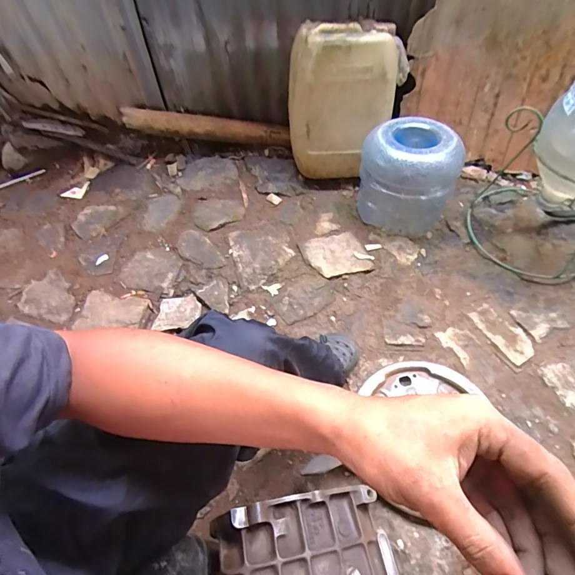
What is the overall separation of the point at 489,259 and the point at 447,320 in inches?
9.62

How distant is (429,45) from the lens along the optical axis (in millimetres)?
1024

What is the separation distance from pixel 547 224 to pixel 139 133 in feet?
4.185

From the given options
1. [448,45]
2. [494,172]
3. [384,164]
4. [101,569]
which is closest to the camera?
[101,569]

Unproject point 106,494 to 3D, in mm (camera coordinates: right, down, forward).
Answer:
(-163, 186, 328)

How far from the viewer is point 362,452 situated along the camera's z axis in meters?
0.216

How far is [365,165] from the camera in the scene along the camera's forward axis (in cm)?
99.2

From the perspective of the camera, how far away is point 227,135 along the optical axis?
1195 mm

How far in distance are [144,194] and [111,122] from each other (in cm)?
27.5

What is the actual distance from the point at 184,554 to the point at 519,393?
2.454ft

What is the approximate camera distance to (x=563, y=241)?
40.52 inches

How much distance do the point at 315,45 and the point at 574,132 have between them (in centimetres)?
62.3

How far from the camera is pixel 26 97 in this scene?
1093mm

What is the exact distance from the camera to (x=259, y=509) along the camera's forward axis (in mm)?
517

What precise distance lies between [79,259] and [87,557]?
0.825 metres

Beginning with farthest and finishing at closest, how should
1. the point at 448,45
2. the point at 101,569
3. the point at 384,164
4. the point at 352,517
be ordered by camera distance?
the point at 448,45 > the point at 384,164 > the point at 352,517 > the point at 101,569

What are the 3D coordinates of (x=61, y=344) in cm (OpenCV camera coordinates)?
(-18.9, 4.7, 30.4)

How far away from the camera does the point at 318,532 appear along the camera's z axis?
538 millimetres

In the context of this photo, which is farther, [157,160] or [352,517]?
[157,160]

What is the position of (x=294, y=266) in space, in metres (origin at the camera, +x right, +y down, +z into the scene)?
(0.018, -0.058, 1.015)

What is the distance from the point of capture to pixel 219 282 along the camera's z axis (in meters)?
0.956

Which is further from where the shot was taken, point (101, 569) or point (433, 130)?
point (433, 130)

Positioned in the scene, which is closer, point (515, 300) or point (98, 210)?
point (515, 300)
